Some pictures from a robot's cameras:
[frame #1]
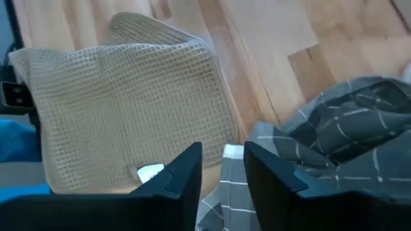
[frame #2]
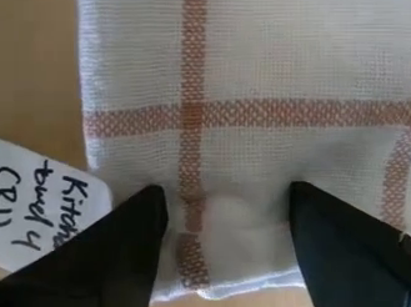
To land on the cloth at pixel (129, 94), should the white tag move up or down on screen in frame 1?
up
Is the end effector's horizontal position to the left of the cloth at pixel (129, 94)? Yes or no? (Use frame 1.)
no
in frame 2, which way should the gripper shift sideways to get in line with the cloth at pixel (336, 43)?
right
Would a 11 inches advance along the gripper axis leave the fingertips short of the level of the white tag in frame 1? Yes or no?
no
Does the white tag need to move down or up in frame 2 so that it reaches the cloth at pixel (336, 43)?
up
